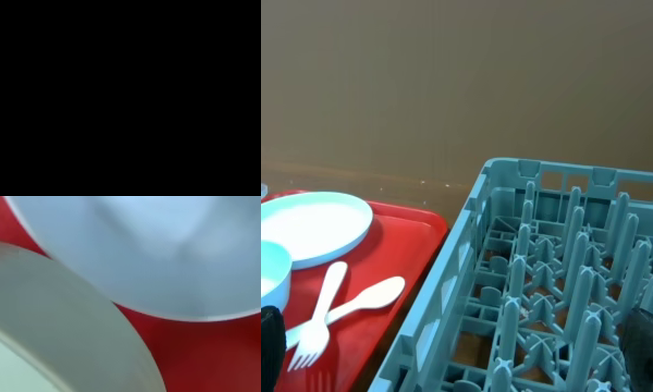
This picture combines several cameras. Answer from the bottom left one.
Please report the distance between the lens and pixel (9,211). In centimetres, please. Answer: Its depth is about 14.8 cm.
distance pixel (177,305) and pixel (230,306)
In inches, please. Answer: Close to 0.7 in.
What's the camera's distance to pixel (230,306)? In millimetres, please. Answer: It's 117 mm away.
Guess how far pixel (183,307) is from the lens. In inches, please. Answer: 4.7 in, roughly.
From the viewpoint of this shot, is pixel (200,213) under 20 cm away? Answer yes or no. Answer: yes
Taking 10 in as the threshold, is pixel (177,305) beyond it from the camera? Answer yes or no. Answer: no
